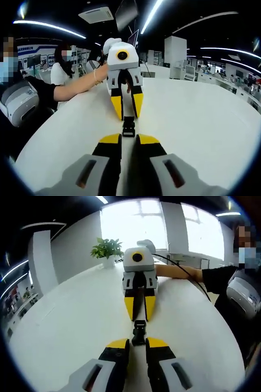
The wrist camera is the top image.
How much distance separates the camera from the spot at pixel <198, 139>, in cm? Roughly 11.7 centimeters from the viewpoint.
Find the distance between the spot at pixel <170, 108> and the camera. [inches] It's 9.1 inches away.
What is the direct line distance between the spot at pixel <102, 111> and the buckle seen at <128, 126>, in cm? 9.2 centimeters or so.
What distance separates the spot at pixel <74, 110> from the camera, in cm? Approximately 20.9 centimeters.
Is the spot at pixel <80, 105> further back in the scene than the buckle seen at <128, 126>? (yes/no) yes
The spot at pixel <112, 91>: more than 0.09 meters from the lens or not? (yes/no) yes
